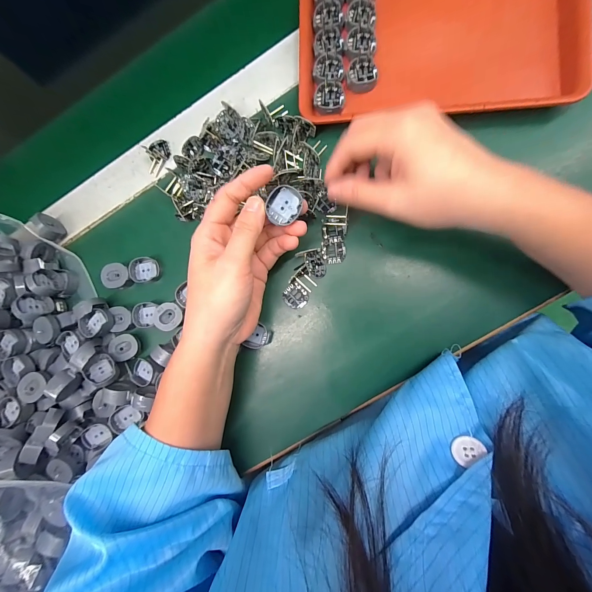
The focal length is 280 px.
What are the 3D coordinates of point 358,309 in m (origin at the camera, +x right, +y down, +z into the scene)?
(0.060, 0.013, 0.273)

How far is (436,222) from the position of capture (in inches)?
7.45

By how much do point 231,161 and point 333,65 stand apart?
13.1 centimetres

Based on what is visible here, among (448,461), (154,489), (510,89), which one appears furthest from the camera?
(510,89)

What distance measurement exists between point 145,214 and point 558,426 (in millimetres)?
376

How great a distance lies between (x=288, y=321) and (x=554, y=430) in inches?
7.89

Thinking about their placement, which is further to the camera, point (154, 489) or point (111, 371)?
point (111, 371)

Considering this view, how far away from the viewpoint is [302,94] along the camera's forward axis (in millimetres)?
261

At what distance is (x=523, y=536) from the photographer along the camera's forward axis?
148mm

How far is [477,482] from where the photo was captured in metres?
0.164

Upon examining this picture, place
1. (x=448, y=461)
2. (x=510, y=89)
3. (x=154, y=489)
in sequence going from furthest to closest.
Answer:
(x=510, y=89) → (x=154, y=489) → (x=448, y=461)

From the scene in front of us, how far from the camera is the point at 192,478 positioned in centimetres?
21.4

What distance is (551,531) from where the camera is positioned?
5.56 inches

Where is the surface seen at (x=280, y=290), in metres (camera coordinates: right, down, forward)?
(-0.015, -0.006, 0.271)

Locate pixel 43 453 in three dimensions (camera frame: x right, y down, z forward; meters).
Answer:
(-0.235, 0.147, 0.264)

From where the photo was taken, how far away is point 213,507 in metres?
0.231

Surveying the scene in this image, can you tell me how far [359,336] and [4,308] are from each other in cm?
34.6

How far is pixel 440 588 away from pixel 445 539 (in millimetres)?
20

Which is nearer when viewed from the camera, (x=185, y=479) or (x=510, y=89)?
(x=185, y=479)

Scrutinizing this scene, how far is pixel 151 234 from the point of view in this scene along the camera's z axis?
0.972 ft

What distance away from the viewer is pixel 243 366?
27.1 cm

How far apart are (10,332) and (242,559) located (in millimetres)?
288

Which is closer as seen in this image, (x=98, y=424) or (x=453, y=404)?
(x=453, y=404)
